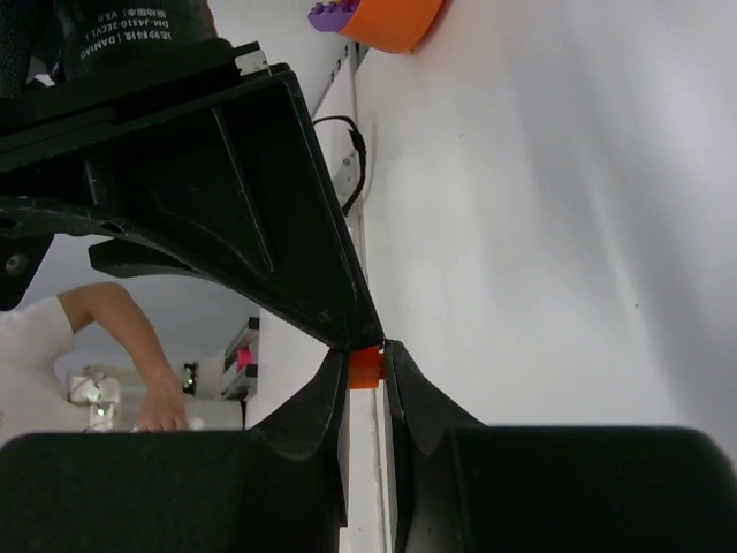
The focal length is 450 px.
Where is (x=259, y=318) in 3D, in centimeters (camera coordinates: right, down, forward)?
(-26.6, 8.3, 103.0)

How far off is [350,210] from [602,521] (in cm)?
61.8

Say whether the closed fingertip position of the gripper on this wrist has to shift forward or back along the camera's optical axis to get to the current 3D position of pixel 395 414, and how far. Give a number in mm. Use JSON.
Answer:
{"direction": "back", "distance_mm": 62}

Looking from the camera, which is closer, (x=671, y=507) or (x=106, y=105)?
(x=671, y=507)

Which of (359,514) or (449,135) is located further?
(359,514)

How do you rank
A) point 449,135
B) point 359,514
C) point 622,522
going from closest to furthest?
point 622,522
point 449,135
point 359,514

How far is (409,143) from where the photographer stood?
528 millimetres

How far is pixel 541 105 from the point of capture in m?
0.343

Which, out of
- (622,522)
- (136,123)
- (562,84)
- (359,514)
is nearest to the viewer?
(622,522)

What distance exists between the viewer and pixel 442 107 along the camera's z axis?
1.546 feet

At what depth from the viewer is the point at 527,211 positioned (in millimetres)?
340

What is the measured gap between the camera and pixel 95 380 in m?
0.901

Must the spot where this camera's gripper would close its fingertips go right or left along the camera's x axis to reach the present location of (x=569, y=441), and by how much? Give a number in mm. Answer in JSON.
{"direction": "right", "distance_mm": 17}

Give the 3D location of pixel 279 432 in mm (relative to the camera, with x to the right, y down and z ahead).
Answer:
(-16, 25, 75)

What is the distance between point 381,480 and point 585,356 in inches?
10.95

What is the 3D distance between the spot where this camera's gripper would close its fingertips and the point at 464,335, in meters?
0.250

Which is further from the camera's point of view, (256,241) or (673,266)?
(673,266)

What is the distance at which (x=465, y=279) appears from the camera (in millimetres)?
395

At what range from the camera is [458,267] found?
406 millimetres

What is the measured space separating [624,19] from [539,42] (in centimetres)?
7.7

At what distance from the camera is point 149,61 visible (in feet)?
0.448

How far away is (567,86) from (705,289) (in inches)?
6.94

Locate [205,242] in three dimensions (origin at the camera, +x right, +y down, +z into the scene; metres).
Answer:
(-0.051, -0.012, 0.136)

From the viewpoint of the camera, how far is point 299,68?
820 millimetres

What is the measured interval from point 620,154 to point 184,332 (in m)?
1.680

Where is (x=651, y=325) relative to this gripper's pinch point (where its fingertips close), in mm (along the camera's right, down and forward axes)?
(152, 2, 96)

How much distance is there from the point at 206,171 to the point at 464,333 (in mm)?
290
